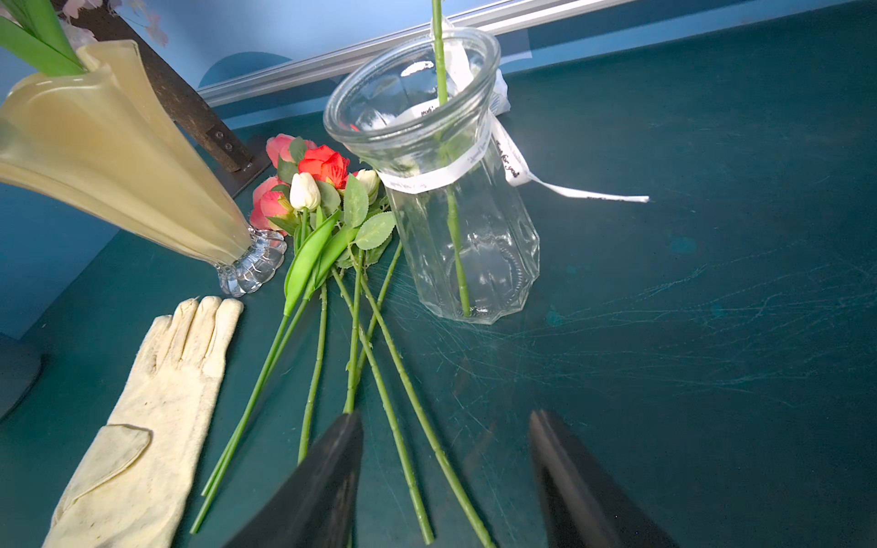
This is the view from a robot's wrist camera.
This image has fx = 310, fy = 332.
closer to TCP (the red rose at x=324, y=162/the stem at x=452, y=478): the stem
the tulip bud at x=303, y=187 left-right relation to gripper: left
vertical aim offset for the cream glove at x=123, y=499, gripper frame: down: 21.0 cm
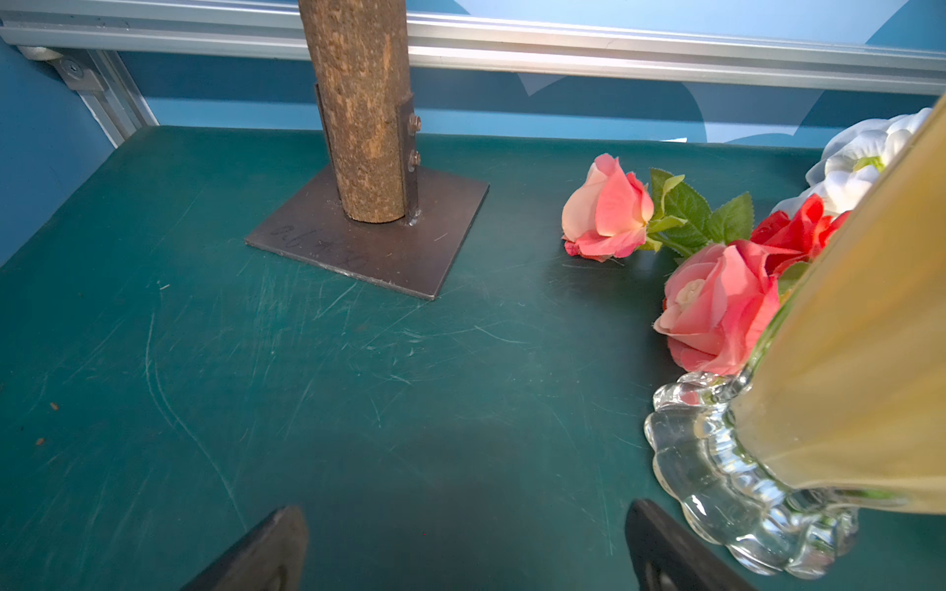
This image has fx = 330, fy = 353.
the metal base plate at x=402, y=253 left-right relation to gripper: left
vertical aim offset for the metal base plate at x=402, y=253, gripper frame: up: 2.0 cm
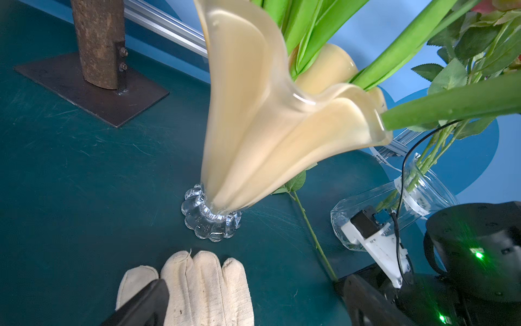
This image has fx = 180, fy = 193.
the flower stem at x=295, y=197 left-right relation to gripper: right
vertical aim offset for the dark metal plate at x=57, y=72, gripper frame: up: 9.2 cm
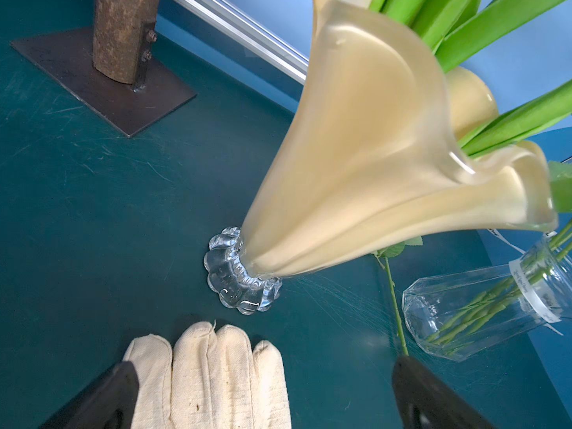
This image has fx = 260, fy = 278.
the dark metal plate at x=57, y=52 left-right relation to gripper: left
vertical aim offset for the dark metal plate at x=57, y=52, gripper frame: up: 10.2 cm
